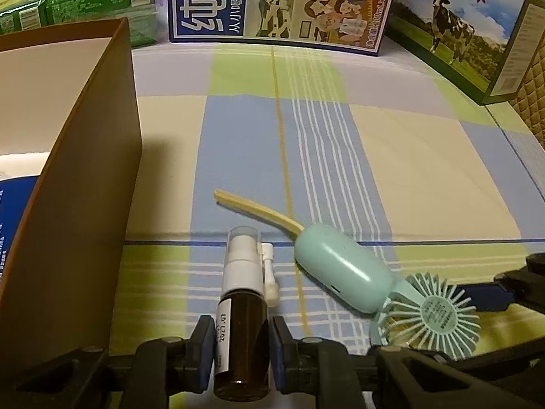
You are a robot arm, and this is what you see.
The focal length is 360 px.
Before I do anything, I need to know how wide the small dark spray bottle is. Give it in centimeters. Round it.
Approximately 2cm.

